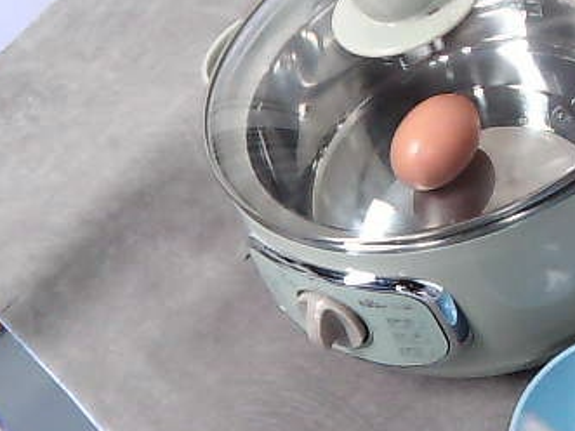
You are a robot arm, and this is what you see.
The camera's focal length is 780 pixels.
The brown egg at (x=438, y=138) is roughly 0.06 meters across.
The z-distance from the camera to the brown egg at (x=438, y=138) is 0.42 meters.
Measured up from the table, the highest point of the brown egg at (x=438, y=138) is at 0.09 meters.
